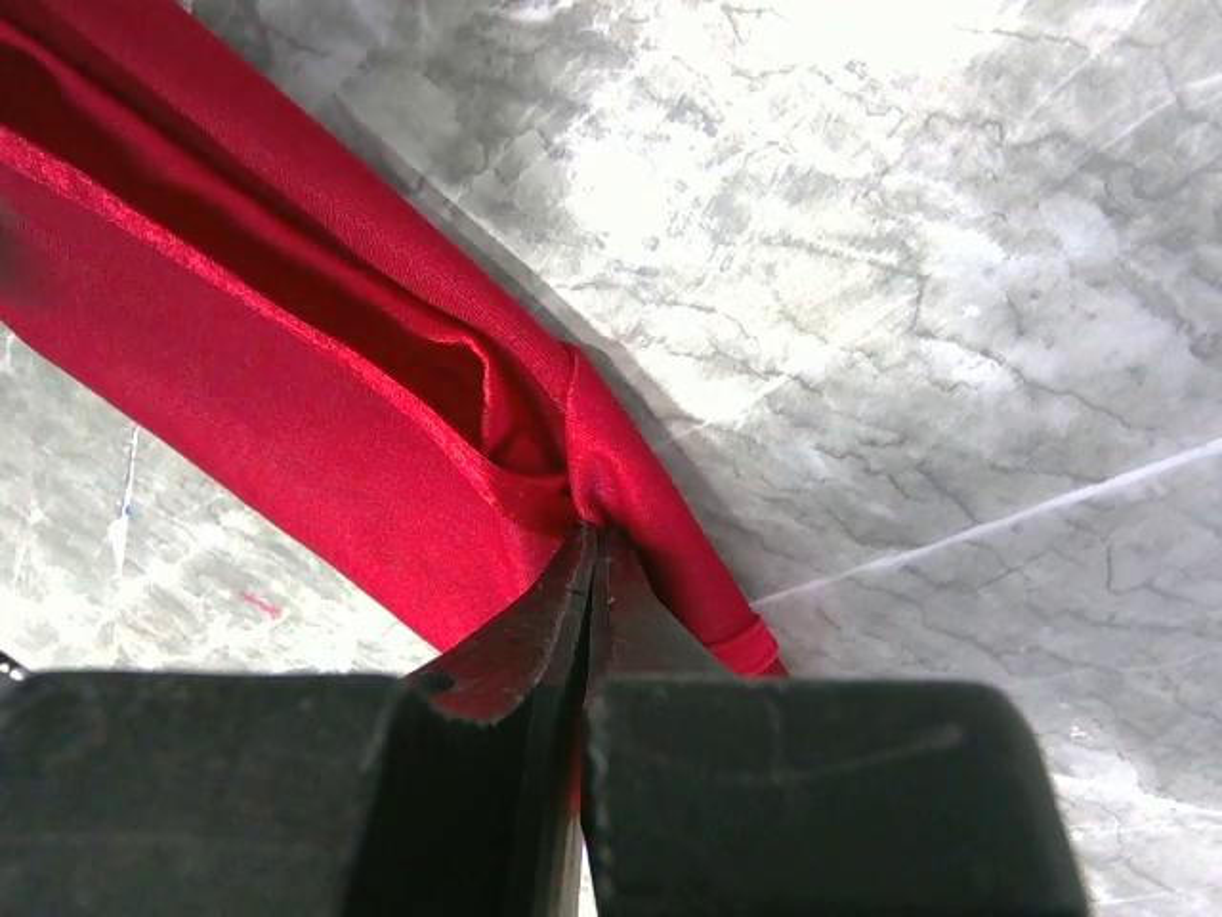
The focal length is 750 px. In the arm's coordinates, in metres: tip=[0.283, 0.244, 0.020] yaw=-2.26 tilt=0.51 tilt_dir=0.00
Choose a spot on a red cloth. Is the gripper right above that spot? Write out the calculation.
Red cloth: pixel (231, 277)
Going straight down, the gripper lands at: (613, 525)
Error right in the picture ~ -0.077 m
Error up in the picture ~ 0.048 m
Picture right, in the arm's axes = (cos(yaw), sin(yaw)) = (cos(-2.26), sin(-2.26)) = (-0.636, -0.772)
Picture up, in the arm's axes = (-sin(yaw), cos(yaw)) = (0.772, -0.636)
Move = error right * picture right + error up * picture up = -0.077 * (-0.636, -0.772) + 0.048 * (0.772, -0.636) = (0.086, 0.029) m
Target = tip + move = (0.283, 0.244) + (0.086, 0.029) = (0.369, 0.273) m
Length of the move = sqrt(0.086**2 + 0.029**2) = 0.091 m
Lined up (within 0.02 m)? 0.091 >= 0.02, so no
